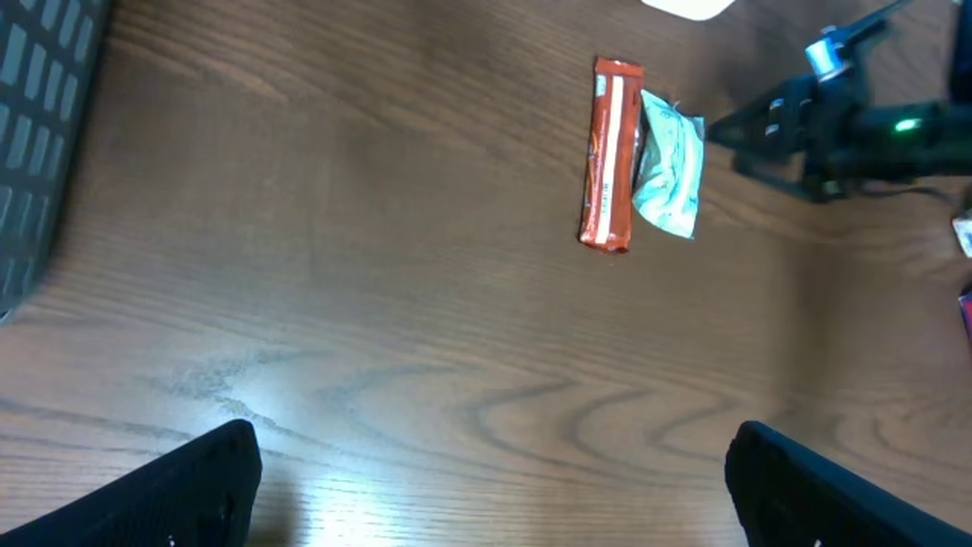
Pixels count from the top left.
The pale green packet near 673,157: nearer than 60 cm to the end effector's fingertips? Reply YES or NO.
=> YES
what sideways move puts the gripper in line with the orange snack packet near 618,76?
=> right by 11.8 cm
Do the fingers need to come up or go down in the wrist cam's view to aim at the orange snack packet near 618,76?
=> up
How much more forward travel do the fingers need to be level with the orange snack packet near 618,76?
=> 41.7 cm
